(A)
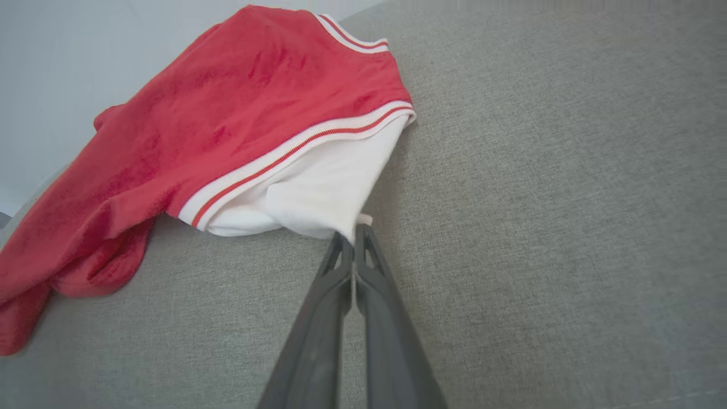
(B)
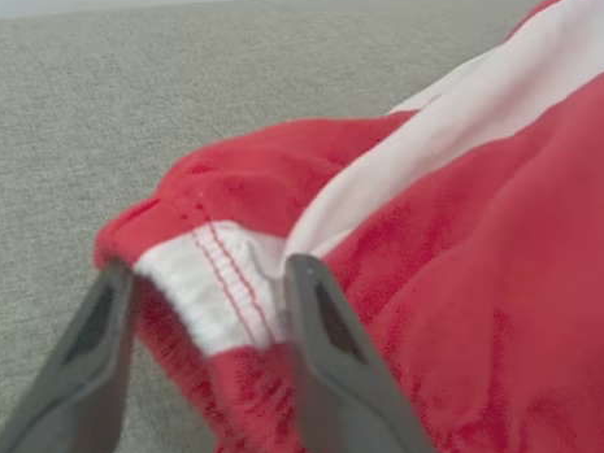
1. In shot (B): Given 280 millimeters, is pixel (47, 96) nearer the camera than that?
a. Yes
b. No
a
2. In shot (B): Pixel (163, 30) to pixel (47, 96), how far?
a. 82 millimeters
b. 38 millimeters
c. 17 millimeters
a
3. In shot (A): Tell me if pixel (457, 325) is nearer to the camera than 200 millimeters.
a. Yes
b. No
a
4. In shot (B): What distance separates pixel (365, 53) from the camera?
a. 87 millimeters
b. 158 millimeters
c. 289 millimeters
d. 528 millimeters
c
